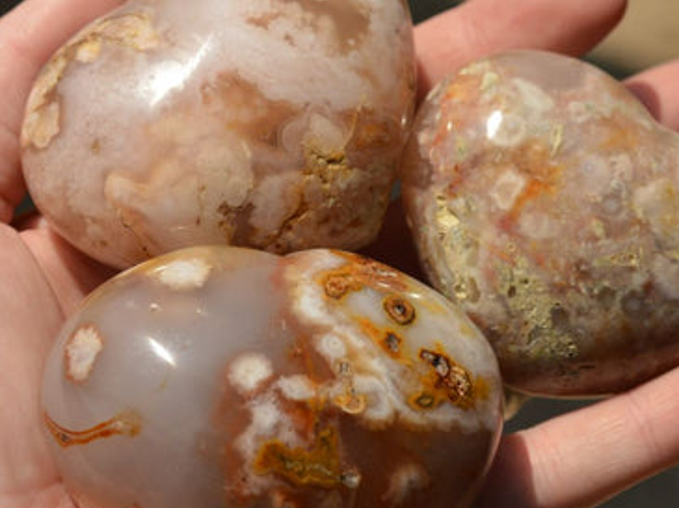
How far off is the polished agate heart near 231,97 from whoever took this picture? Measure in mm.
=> 286 mm
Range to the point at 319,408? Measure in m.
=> 0.263 m
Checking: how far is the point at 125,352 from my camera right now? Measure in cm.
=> 26.6 cm
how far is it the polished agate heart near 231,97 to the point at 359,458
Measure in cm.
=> 6.3 cm
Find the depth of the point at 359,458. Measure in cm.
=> 26.3 cm
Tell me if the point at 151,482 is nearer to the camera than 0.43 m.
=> Yes
